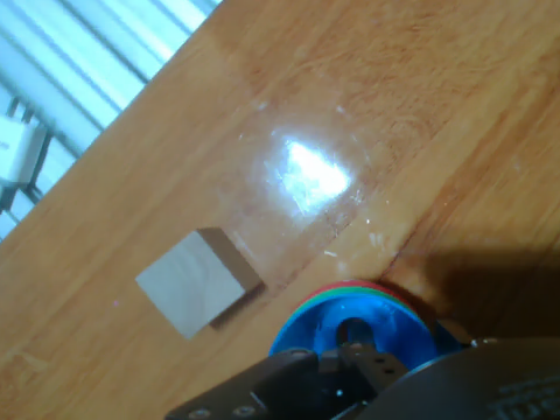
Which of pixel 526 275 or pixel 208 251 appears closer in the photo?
pixel 208 251

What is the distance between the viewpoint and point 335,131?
13.93 inches

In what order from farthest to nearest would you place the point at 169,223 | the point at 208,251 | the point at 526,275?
the point at 169,223 > the point at 526,275 > the point at 208,251

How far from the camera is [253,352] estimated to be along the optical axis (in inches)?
14.22

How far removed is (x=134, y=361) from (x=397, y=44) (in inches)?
11.02

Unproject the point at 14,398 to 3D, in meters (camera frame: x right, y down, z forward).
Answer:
(-0.187, 0.133, 0.386)

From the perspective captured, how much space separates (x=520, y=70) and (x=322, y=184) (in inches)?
5.85

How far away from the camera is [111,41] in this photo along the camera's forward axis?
38.0 centimetres

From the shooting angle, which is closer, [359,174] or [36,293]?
[359,174]

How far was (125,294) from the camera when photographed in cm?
37.5

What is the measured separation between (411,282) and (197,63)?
0.683 ft

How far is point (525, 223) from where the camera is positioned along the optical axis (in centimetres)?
33.4

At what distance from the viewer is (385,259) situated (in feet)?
1.143

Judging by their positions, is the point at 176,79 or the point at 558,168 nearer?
the point at 558,168

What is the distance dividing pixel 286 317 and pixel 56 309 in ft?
0.533

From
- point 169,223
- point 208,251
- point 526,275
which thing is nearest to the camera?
point 208,251

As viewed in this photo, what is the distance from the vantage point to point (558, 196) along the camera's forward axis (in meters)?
0.331

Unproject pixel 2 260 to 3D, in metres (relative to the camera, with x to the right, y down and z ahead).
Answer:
(-0.196, 0.036, 0.388)

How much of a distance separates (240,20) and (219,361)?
9.18 inches

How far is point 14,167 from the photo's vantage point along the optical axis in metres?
0.368

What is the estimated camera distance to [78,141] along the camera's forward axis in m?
0.383

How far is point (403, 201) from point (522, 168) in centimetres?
7.9

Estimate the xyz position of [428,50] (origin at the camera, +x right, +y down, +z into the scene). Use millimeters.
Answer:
(98, -105, 344)
